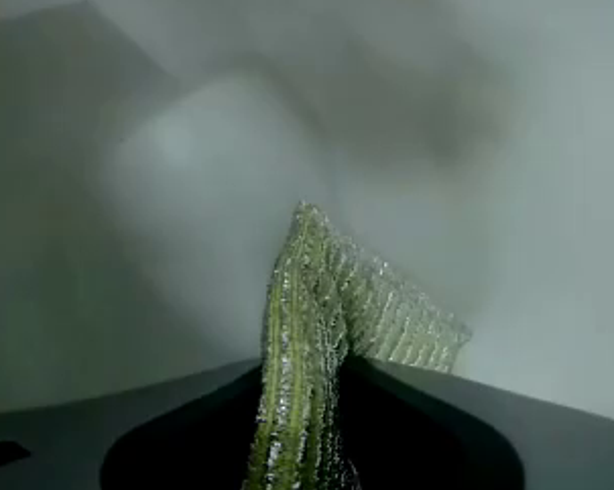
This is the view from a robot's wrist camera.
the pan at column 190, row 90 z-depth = 13 centimeters
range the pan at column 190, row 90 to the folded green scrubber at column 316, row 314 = 11 centimeters
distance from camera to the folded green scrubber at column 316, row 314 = 11 centimeters
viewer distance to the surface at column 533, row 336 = 11 centimeters
